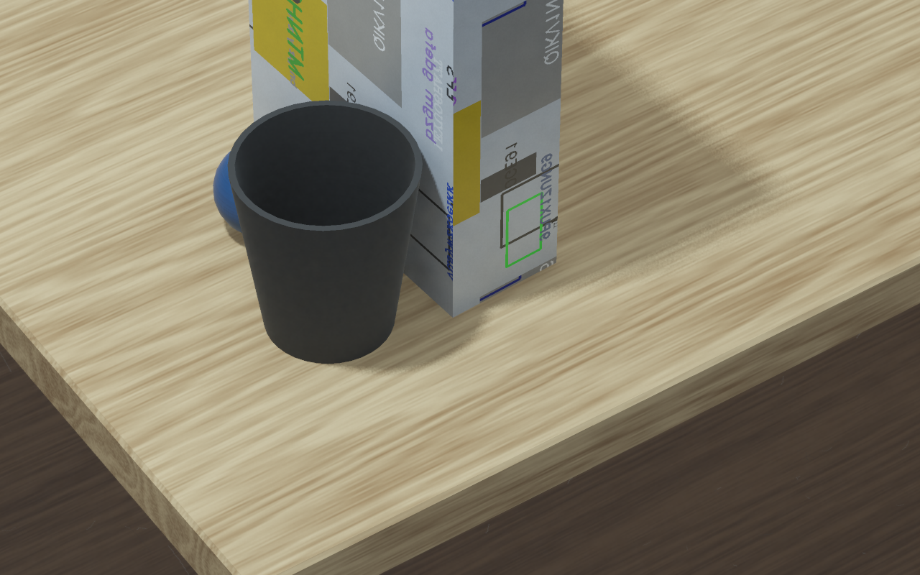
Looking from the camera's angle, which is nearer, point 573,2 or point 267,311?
point 267,311

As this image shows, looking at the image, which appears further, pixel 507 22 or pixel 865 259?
pixel 865 259

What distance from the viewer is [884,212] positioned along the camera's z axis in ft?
5.825

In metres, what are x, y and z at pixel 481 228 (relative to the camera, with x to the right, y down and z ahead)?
(0.009, -0.025, 1.701)

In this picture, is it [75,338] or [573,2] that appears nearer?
[75,338]

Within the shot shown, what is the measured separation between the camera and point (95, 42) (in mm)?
1858

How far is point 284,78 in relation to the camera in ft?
5.768

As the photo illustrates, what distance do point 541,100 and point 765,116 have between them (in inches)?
7.05

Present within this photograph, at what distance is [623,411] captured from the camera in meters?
1.689

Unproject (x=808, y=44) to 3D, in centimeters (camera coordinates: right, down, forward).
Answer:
(16.2, -11.3, 185.9)

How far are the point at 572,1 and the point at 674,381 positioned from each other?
0.835 feet

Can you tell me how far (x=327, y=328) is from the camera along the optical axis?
1686mm

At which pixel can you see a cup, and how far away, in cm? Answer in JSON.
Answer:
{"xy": [326, 183], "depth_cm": 171.5}

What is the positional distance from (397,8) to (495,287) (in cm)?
15.1

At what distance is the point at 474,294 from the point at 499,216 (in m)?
0.040

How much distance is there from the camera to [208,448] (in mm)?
1669

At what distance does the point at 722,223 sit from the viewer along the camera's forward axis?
1770 millimetres

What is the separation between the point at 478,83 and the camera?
5.390ft
